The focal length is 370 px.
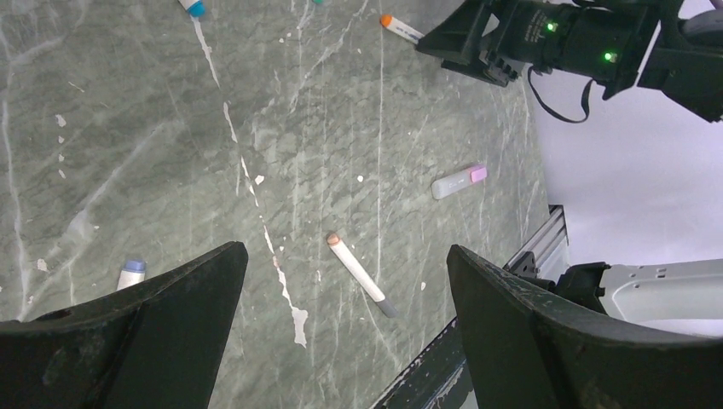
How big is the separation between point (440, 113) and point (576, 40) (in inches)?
6.94

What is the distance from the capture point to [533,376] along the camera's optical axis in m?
0.075

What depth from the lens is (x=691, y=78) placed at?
280 millimetres

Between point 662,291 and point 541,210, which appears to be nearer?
point 662,291

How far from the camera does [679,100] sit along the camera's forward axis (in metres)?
0.298

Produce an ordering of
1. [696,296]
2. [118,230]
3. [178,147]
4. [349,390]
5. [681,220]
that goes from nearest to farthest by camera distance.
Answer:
1. [118,230]
2. [178,147]
3. [349,390]
4. [696,296]
5. [681,220]

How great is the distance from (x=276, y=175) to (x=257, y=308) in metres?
0.109

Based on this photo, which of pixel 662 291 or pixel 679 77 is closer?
pixel 679 77

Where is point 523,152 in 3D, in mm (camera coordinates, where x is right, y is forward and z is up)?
(292, 655, 98)

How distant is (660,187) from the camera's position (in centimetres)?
64.8

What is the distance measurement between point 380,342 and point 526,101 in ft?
1.698

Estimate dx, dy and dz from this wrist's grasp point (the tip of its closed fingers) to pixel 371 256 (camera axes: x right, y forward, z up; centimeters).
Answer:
(1.7, 23.4, -3.5)

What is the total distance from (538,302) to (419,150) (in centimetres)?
37.0

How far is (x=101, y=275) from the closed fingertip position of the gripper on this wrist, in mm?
171

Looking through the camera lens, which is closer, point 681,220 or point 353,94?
point 353,94

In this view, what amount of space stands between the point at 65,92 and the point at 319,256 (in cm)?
21.5

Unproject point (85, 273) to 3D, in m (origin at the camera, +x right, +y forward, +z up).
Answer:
(-0.164, 0.217, -0.040)

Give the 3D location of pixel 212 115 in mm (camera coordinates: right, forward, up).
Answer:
(-109, 271, 68)

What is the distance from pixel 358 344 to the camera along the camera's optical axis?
36.9cm

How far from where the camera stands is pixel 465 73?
0.434 metres

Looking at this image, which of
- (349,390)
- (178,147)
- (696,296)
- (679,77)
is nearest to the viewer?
(178,147)

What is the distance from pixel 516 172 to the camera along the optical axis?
631mm

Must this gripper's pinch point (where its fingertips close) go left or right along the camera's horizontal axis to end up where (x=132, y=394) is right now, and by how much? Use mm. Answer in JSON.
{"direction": "left", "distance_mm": 42}

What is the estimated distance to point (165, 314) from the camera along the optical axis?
0.293 ft

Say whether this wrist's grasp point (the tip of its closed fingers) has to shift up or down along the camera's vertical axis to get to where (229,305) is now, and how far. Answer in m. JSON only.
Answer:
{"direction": "down", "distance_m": 0.018}

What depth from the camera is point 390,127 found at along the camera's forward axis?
0.407 meters

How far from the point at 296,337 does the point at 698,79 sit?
38.0cm
